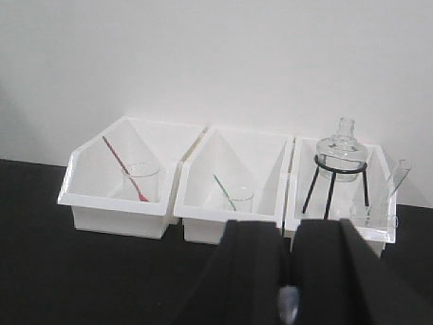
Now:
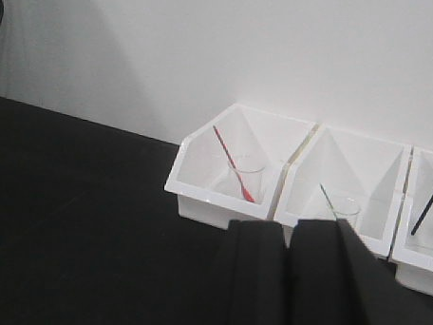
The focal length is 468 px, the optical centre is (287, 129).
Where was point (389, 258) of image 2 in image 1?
[283, 230]
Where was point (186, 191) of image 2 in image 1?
[80, 201]
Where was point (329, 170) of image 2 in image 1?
[223, 168]
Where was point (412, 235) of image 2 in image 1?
[304, 210]
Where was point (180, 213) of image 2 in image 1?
[77, 226]
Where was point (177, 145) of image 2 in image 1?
[64, 166]
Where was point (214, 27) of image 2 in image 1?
[92, 43]
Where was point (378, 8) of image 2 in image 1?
[247, 14]
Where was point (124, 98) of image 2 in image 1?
[2, 125]
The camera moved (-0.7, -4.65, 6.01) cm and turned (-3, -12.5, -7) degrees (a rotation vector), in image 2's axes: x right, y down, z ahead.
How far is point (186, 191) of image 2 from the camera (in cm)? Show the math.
Match in image 1: (80, 201)
Lens distortion: small
Corrected for the turn = (80, 201) rotated by (3, 12.5, 7) degrees = (188, 154)
Shift in y = 154 - 191 = -37 px
Pixels from centre = 154 - 129 = 25 px
Depth = (focal length * move down - pixels from centre * move ahead) / shift = (468 * (-4.65) - 25 * 6.01) / (-37) = (-2176.2 - 150.25) / (-37) = -2326.45 / (-37) = 62.9 cm
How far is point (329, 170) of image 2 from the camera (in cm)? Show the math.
Match in image 1: (223, 168)
Lens distortion: small
Corrected for the turn = (223, 168) rotated by (3, 12.5, 7) degrees = (323, 141)
Shift in y = 141 - 170 = -29 px
Pixels from centre = 141 - 129 = 12 px
Depth = (focal length * move down - pixels from centre * move ahead) / shift = (468 * (-4.65) - 12 * 6.01) / (-29) = (-2176.2 - 72.12) / (-29) = -2248.32 / (-29) = 77.5 cm
